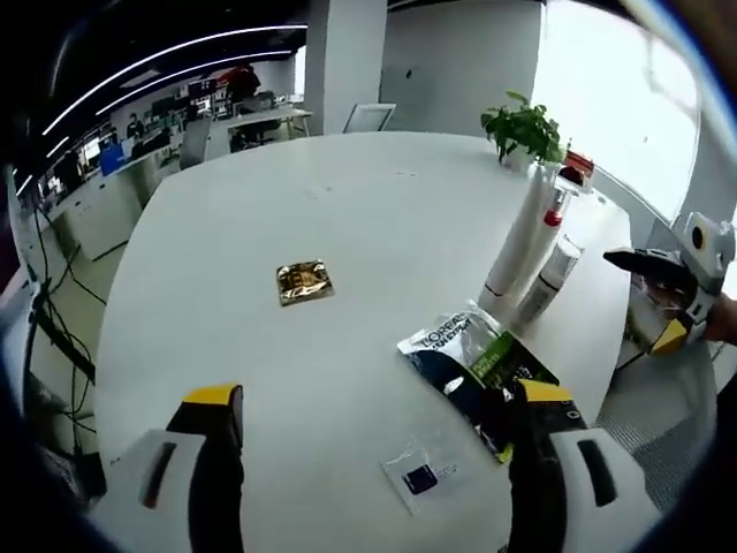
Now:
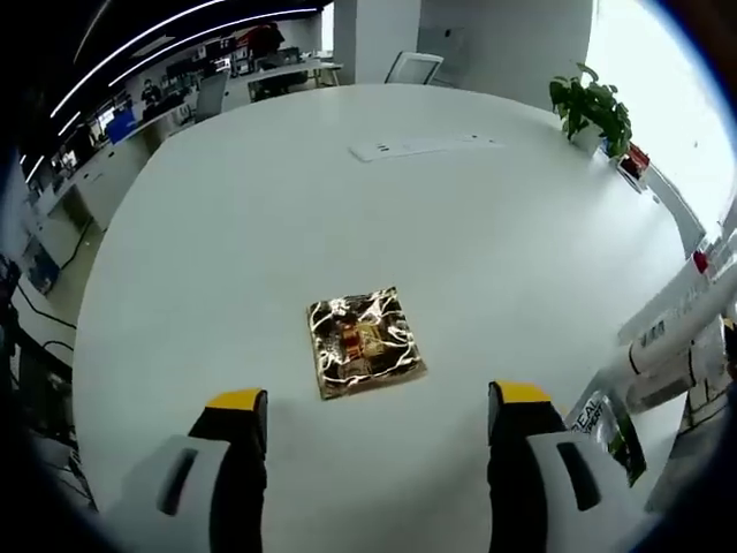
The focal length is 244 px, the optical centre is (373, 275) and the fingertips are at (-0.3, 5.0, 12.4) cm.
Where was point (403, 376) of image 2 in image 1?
[321, 292]
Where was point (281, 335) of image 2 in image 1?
[254, 293]
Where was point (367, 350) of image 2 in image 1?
[305, 284]
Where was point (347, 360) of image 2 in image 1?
[294, 289]
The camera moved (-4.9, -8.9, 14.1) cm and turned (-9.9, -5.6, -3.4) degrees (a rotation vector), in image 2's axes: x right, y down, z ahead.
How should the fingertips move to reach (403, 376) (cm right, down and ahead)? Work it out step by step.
Match in image 1: (321, 292)
Lens distortion: small
With the camera's turn undone = (321, 292) rotated by (9.9, 5.6, 3.4) degrees = (346, 247)
Disparity in y = 247 - 376 = -129 px
Pixels from centre = 247 - 275 = -28 px
Depth = (focal length * move down - pixels from centre * move ahead) / disparity = (244 * (-8.9) - (-28) * 14.1) / (-129) = (-2171.6 - (-394.8)) / (-129) = -1776.8 / (-129) = 13.8 cm
Right of the camera ~ 1.8 cm
Down from the camera ~ 6.1 cm
From the fingertips = (right, down, depth) - fingertips = (1.8, 6.1, 13.8) - (-0.3, 5.0, 12.4) = (2.1, 1.1, 1.4) cm
Between the fingers? maybe
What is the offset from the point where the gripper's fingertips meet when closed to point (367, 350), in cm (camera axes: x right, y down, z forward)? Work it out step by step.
Match in image 1: (305, 284)
Lens distortion: small
With the camera's turn undone = (305, 284) rotated by (9.9, 5.6, 3.4) degrees = (330, 239)
Disparity in y = 239 - 350 = -111 px
Pixels from centre = 239 - 275 = -36 px
Depth = (focal length * move down - pixels from centre * move ahead) / disparity = (244 * (-8.9) - (-36) * 14.1) / (-111) = (-2171.6 - (-507.6)) / (-111) = -1664 / (-111) = 15.0 cm
Right of the camera ~ -0.4 cm
Down from the camera ~ 4.8 cm
From the fingertips = (right, down, depth) - fingertips = (-0.4, 4.8, 15.0) - (-0.3, 5.0, 12.4) = (-0.1, -0.2, 2.6) cm
Between the fingers? no
